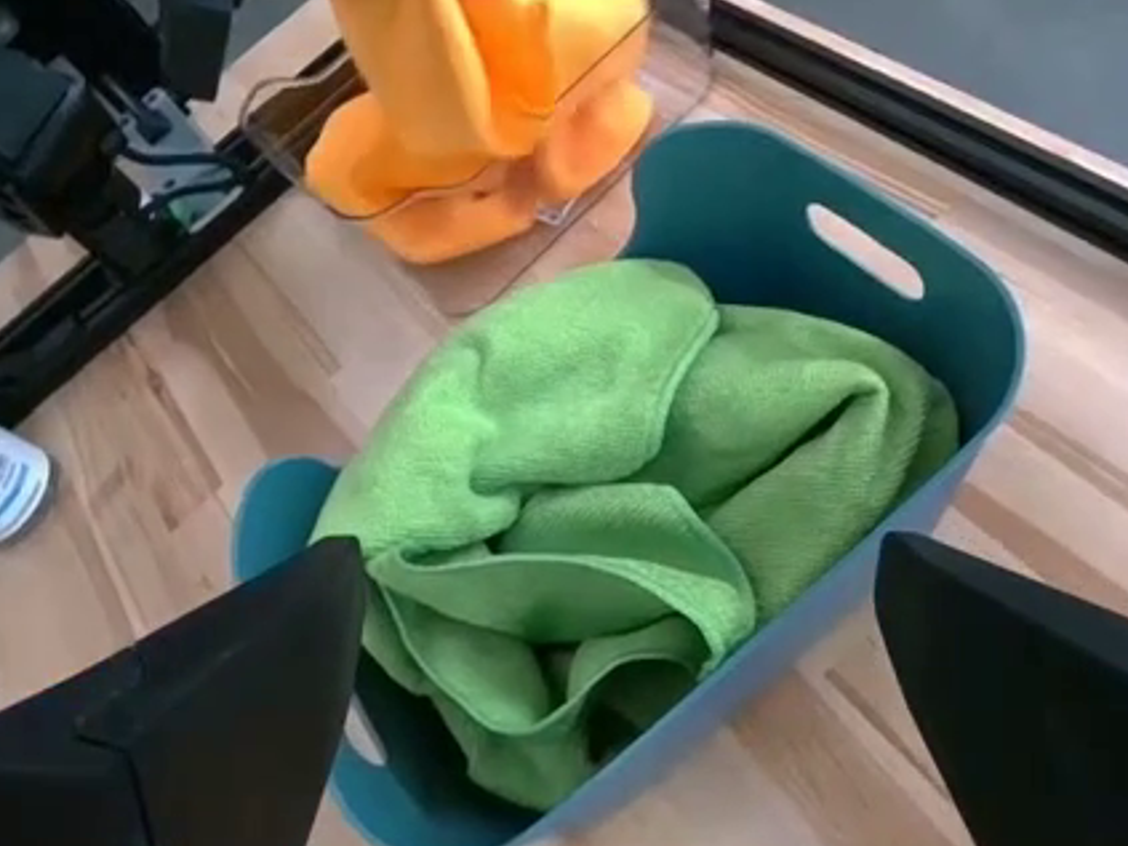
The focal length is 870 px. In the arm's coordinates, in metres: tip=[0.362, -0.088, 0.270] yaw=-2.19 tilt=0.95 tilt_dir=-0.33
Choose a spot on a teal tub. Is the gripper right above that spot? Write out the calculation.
Teal tub: at (934, 289)
Going straight down, the gripper lands at: (836, 817)
Offset right in the picture ≈ 0.069 m
Offset up in the picture ≈ 0.160 m
Picture right, in the arm's axes = (cos(yaw), sin(yaw)) = (cos(-2.19), sin(-2.19)) = (-0.580, -0.814)
Picture up, in the arm's axes = (-sin(yaw), cos(yaw)) = (0.814, -0.580)
Move = offset right · picture right + offset up · picture up = 0.069 · (-0.580, -0.814) + 0.160 · (0.814, -0.580) = (0.090, -0.149) m
Goal = tip + move = (0.362, -0.088) + (0.090, -0.149) = (0.452, -0.237) m
Distance to move = √(0.090² + (-0.149)²) = 0.174 m
Lined up (within 0.02 m)? 0.174 ≥ 0.02, so no
